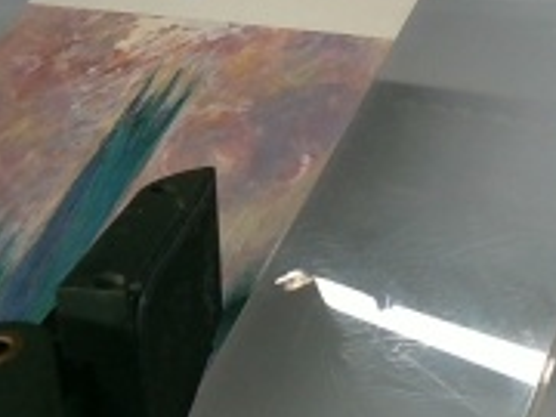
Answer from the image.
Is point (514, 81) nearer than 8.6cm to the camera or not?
no
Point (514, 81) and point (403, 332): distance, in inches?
2.3in
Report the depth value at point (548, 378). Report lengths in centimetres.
9.6cm
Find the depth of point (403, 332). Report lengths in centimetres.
11.0cm
